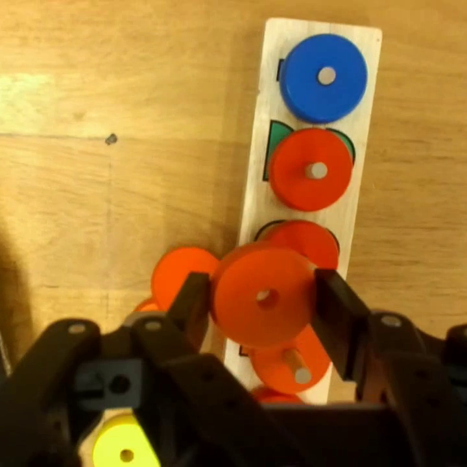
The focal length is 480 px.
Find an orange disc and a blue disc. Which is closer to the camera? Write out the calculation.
Orange disc: at (263, 309), depth: about 15.8 cm
Blue disc: at (320, 103), depth: about 20.8 cm
Compare the depths: 15.8 < 20.8
Answer: orange disc
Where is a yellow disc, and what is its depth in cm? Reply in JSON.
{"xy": [126, 447], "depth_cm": 24.2}
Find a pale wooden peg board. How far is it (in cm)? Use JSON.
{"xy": [259, 208], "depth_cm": 22.5}
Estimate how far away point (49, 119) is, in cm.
23.2
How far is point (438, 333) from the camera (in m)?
0.245
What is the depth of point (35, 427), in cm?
8.7
